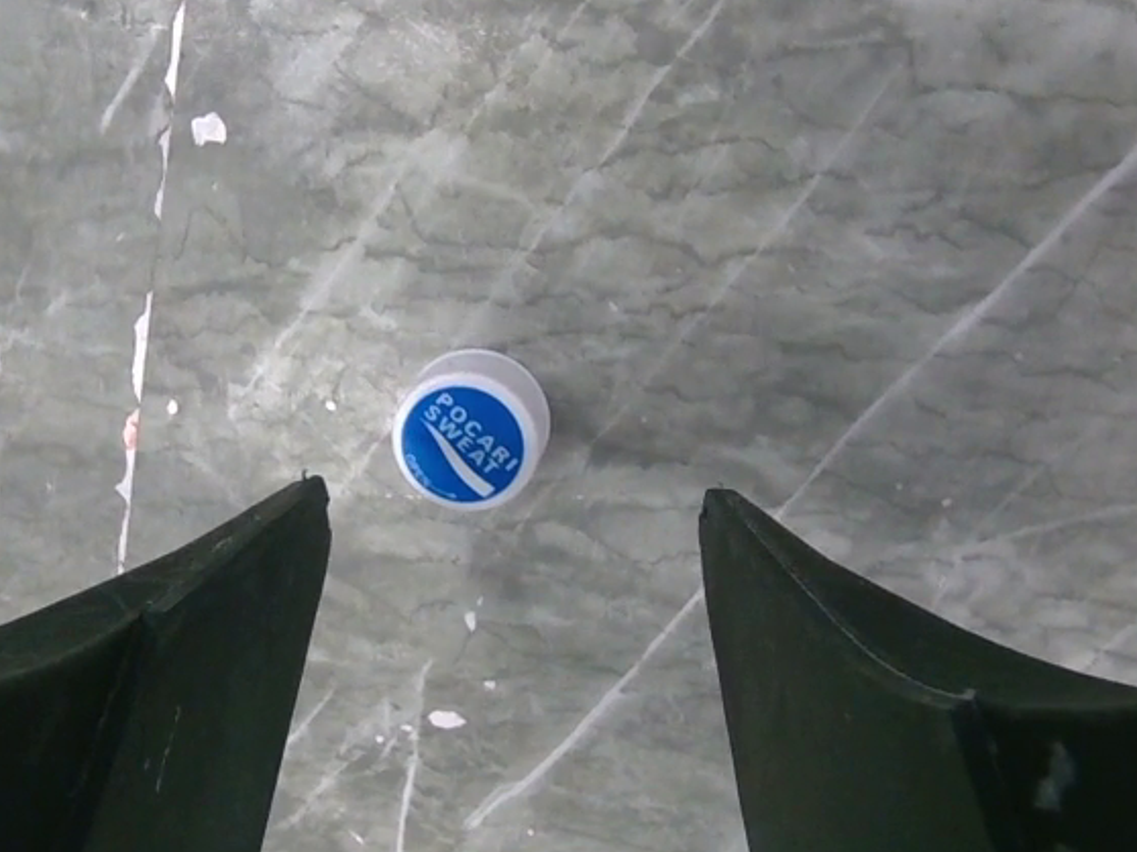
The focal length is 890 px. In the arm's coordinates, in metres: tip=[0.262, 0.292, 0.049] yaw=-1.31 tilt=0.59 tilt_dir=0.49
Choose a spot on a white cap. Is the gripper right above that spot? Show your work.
White cap: at (471, 433)
Where the gripper would land: (533, 452)
Gap right in the image ≈ -0.012 m
Gap up in the image ≈ 0.004 m
Image right, in the arm's axes = (cos(yaw), sin(yaw)) = (cos(-1.31), sin(-1.31)) = (0.258, -0.966)
Image up, in the arm's axes = (-sin(yaw), cos(yaw)) = (0.966, 0.258)
Move = gap right · image right + gap up · image up = -0.012 · (0.258, -0.966) + 0.004 · (0.966, 0.258) = (0.001, 0.013) m
Goal = tip + move = (0.262, 0.292) + (0.001, 0.013) = (0.263, 0.305) m
Distance to move = √(0.001² + 0.013²) = 0.013 m
Lined up (within 0.02 m)? 0.013 < 0.02, so yes
